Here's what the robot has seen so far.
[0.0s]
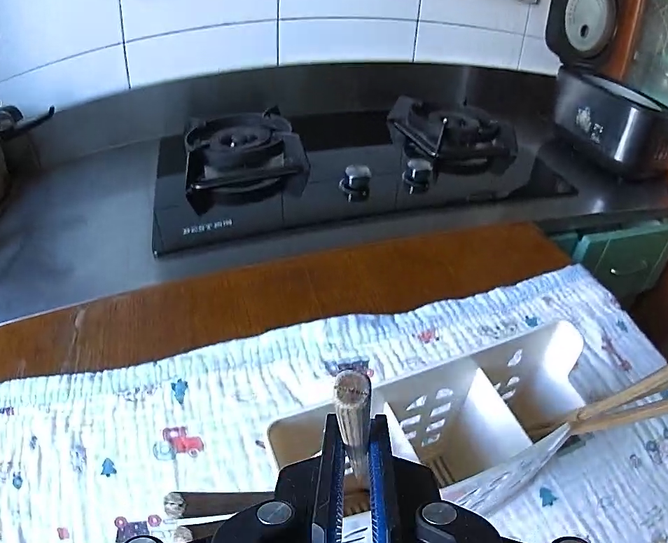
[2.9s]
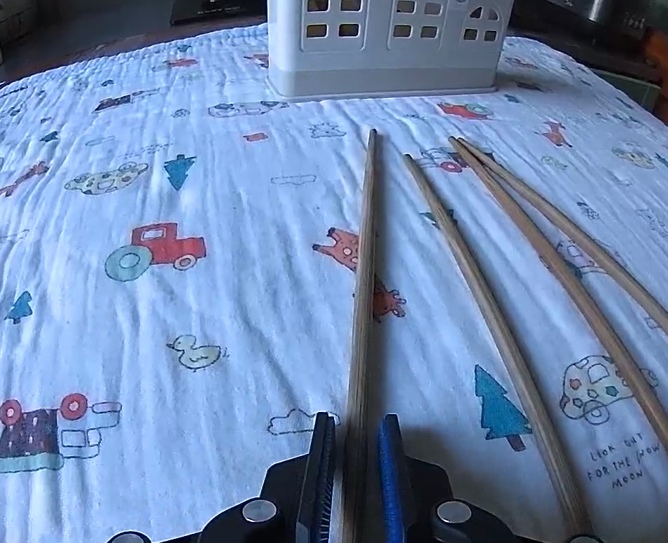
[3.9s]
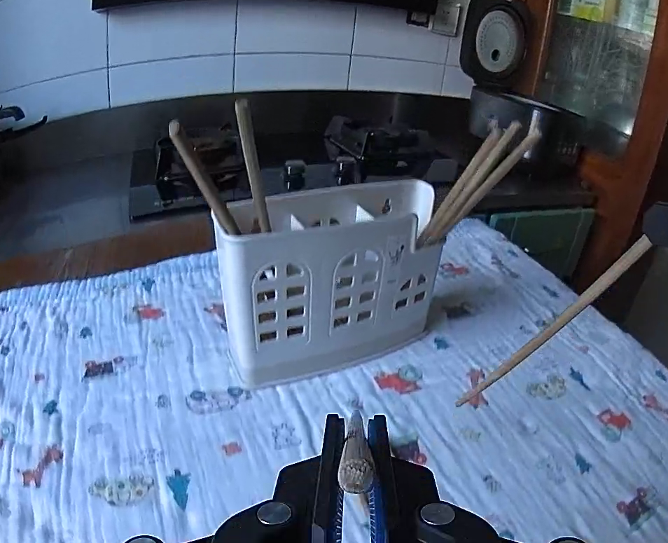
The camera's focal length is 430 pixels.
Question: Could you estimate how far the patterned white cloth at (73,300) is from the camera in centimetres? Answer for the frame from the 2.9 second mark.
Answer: It's about 15.6 cm away.

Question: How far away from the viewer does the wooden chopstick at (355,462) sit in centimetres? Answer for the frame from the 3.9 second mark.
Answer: Approximately 9.6 cm.

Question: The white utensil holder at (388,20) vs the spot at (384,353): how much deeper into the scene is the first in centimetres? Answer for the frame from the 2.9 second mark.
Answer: The white utensil holder at (388,20) is farther by 12.0 cm.

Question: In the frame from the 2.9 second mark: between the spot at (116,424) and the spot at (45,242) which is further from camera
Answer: The spot at (45,242) is the farther one.

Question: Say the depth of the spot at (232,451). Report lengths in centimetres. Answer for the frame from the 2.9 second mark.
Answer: That's 11.8 cm.

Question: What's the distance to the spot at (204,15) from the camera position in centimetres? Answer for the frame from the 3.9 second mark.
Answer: Maybe 92.2 cm.

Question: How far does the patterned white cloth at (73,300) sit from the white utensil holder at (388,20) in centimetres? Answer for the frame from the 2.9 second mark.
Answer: 26.0 cm

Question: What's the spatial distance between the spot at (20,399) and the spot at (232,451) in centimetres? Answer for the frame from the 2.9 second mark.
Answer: I get 8.6 cm.

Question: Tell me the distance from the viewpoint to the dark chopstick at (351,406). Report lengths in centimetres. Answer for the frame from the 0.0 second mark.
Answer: 10.1 cm from the camera.

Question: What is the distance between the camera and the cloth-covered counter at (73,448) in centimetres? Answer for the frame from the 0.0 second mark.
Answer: 31.3 cm or so.

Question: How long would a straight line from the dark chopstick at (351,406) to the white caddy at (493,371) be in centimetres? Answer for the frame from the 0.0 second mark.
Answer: I'd say 17.8 cm.

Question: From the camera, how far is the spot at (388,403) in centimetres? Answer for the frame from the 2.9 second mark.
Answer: I'd say 13.2 cm.

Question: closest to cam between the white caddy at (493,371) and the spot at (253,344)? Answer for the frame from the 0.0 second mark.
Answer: The closer one is the white caddy at (493,371).

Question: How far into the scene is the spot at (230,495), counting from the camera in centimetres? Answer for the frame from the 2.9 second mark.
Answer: 10.8 cm from the camera.

